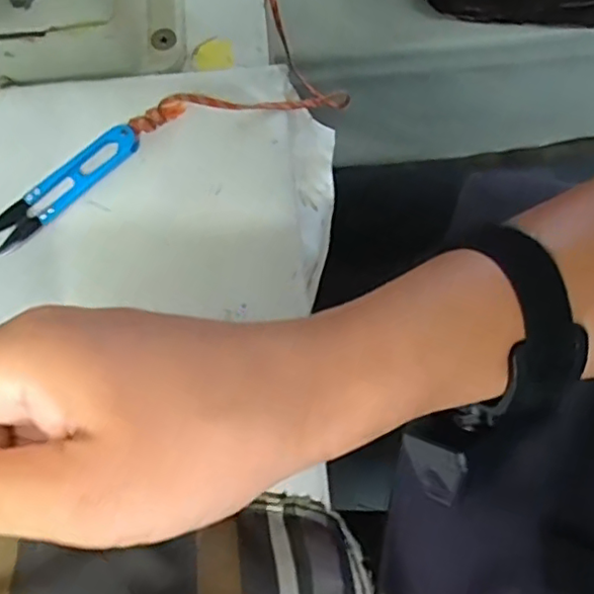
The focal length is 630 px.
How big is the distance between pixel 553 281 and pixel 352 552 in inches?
4.72

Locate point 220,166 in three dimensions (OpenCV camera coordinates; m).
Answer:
(-0.042, -0.073, 0.351)

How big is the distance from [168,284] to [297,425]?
0.598ft

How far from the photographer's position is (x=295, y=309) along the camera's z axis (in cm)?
33.8

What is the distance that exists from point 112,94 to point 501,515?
350mm

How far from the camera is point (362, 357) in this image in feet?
0.614

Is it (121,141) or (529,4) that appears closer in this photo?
(121,141)

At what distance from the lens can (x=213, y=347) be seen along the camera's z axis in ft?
0.605

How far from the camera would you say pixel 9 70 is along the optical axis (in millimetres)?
359

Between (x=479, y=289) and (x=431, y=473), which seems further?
(x=431, y=473)

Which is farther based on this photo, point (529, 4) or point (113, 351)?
point (529, 4)

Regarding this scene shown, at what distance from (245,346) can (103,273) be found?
18.2 cm

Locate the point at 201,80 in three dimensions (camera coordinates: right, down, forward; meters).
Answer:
(-0.055, -0.127, 0.365)

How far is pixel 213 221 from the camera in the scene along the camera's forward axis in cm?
34.5

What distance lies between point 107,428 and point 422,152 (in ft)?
2.465

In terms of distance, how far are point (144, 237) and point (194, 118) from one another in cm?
7.3

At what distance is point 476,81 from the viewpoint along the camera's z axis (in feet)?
2.222

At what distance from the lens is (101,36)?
341 millimetres

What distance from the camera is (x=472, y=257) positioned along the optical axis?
0.222 meters

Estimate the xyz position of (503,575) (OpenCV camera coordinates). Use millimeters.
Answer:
(129, 173, 396)

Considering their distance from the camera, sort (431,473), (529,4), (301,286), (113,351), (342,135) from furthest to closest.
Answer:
1. (342,135)
2. (529,4)
3. (301,286)
4. (431,473)
5. (113,351)

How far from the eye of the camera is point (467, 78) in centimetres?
66.8

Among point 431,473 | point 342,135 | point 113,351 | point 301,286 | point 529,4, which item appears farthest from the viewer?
point 342,135
